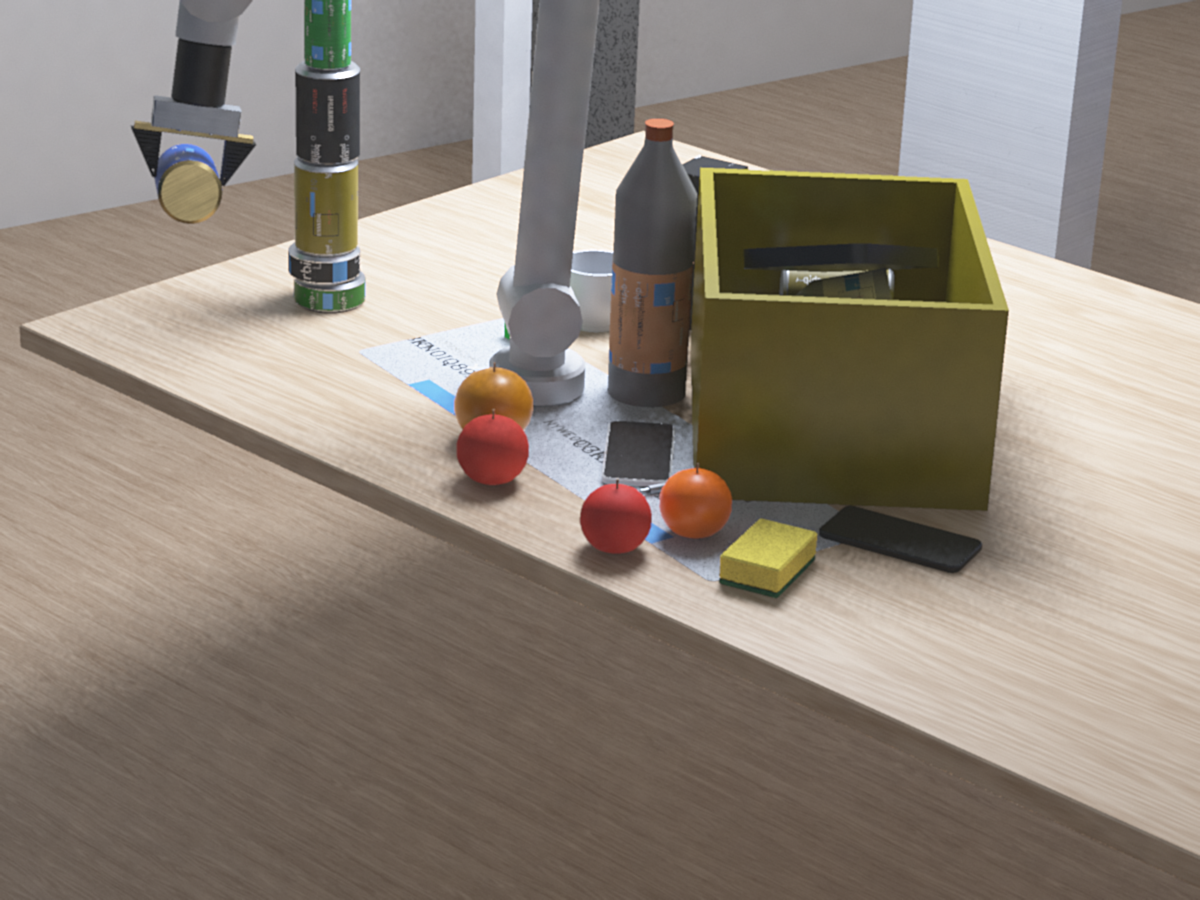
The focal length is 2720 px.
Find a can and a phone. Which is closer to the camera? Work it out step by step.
Can: at (326, 209), depth ≈ 314.6 cm
Phone: at (638, 453), depth ≈ 285.5 cm
Comparison: 285.5 < 314.6
Answer: phone
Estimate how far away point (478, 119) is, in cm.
451.1
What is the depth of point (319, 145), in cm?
311.9
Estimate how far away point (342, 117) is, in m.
3.110
